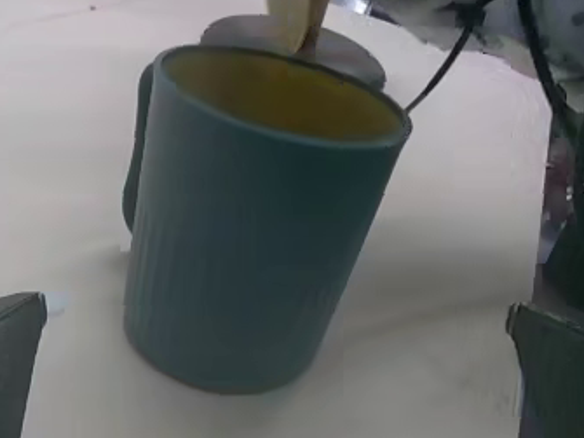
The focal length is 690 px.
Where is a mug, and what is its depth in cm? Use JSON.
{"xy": [264, 156], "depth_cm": 18.2}
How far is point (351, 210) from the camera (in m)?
0.199
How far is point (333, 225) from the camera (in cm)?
19.9
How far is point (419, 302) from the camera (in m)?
0.293
